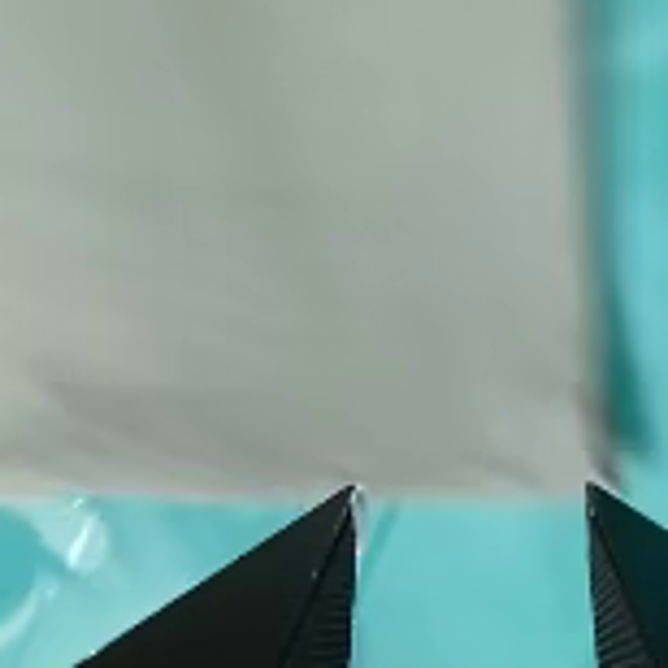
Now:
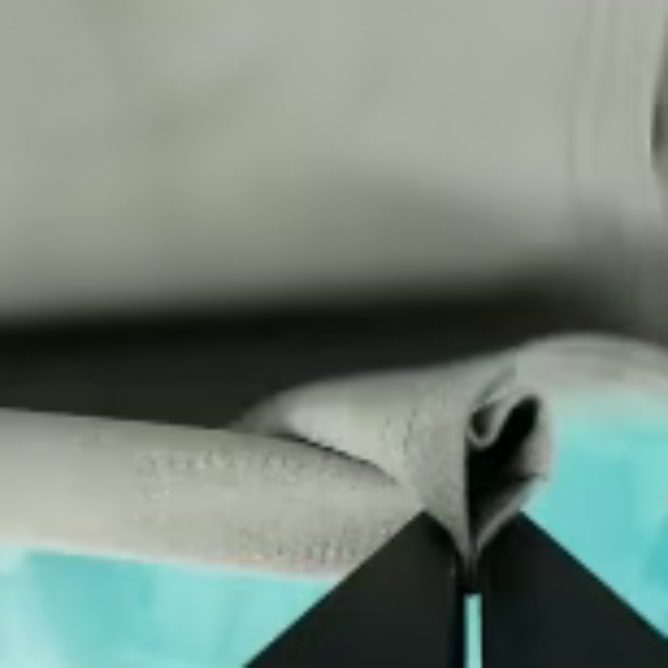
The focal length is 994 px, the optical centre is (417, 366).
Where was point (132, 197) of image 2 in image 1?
out of view
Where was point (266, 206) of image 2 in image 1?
out of view
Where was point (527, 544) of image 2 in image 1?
on the gripper
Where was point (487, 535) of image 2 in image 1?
on the gripper
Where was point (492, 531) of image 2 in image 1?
on the gripper
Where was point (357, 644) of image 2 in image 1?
on the gripper
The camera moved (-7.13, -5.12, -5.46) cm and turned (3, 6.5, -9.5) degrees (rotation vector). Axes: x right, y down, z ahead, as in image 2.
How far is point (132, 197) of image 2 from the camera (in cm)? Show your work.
In image 1: out of view, so can't triangulate
Depth: about 27.5 cm
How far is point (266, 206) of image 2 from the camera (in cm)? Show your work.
In image 1: out of view, so can't triangulate
Depth: about 26.6 cm
